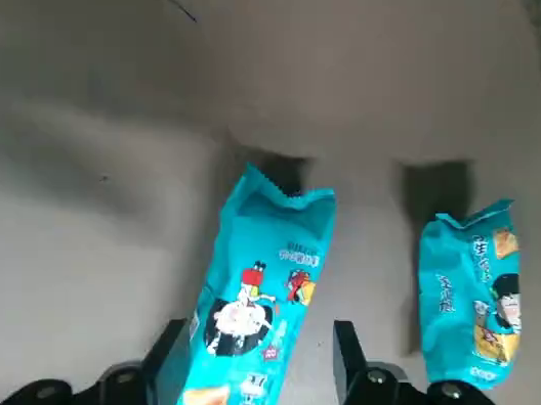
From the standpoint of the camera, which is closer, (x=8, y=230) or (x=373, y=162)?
(x=8, y=230)

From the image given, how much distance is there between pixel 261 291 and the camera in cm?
16.8

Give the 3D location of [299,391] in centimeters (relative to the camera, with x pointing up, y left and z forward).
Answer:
(-11.0, -1.7, 23.0)

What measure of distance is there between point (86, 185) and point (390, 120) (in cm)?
16.0

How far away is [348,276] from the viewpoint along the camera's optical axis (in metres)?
0.228

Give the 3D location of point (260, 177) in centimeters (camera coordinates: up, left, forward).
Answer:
(1.1, 0.4, 17.5)

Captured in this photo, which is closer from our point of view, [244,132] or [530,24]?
[244,132]

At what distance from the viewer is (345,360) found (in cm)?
11.6

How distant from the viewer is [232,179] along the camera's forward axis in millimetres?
200

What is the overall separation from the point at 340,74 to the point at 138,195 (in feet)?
0.393

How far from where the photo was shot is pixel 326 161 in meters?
0.213

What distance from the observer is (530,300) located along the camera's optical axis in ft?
0.892

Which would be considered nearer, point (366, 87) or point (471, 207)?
point (366, 87)

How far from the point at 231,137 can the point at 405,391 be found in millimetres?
136

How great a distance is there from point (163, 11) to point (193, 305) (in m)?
0.142

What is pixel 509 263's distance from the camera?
8.17 inches

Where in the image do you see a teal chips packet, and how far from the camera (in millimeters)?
(258, 308), 168 millimeters

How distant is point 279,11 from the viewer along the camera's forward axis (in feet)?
0.636
